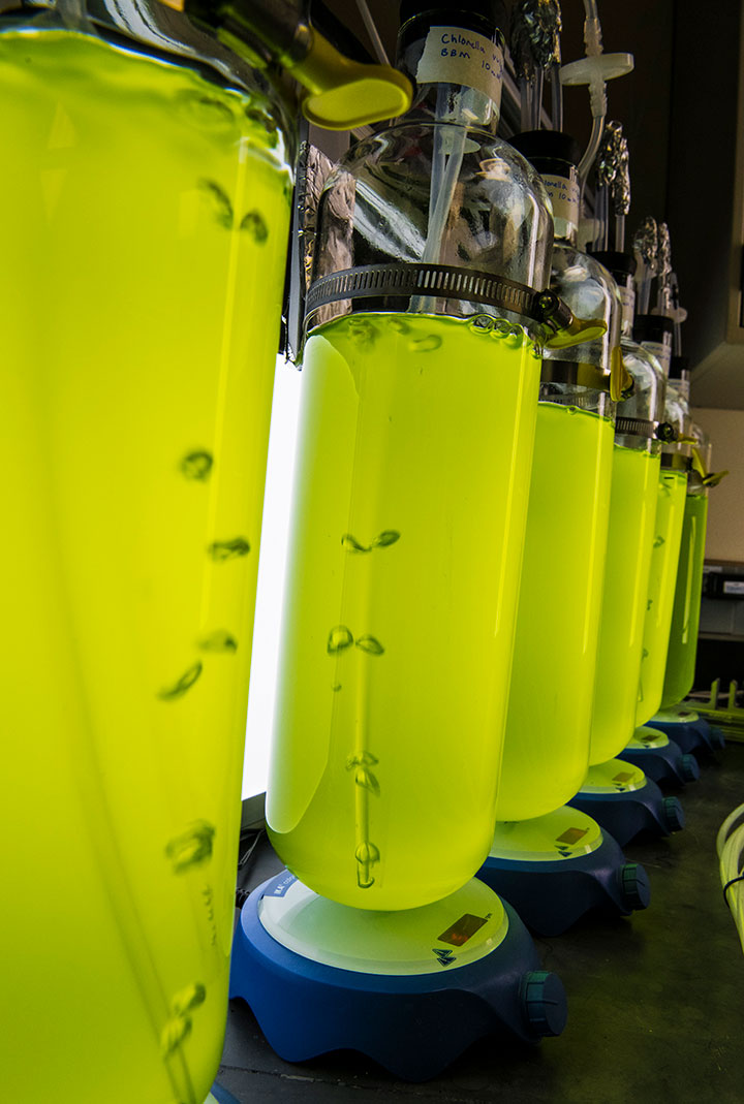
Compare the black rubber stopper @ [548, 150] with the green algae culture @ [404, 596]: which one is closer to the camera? Going with the green algae culture.
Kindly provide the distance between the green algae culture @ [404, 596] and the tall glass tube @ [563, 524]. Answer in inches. Approximately 7.4in.
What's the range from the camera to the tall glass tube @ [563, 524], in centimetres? That's 70.4cm.
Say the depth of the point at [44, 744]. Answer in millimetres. 393mm, roughly.
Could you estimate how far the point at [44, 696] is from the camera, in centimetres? Roughly 39.2cm from the viewpoint.
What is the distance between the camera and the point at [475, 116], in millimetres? Around 608mm.
